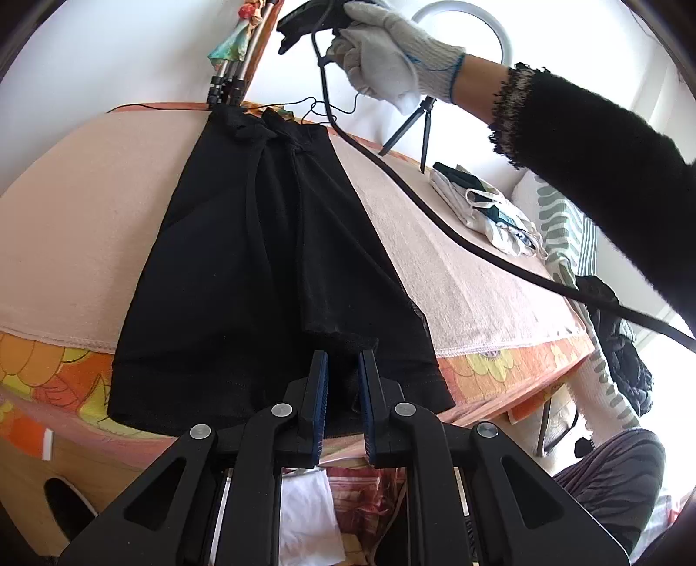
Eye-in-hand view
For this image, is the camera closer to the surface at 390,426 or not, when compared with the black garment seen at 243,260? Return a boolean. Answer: true
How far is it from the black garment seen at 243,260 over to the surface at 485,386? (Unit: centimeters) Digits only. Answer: 22.3
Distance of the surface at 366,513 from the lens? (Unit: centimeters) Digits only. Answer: 35.2
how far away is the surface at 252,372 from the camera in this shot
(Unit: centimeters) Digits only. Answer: 13.0
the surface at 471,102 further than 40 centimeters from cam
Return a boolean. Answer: false
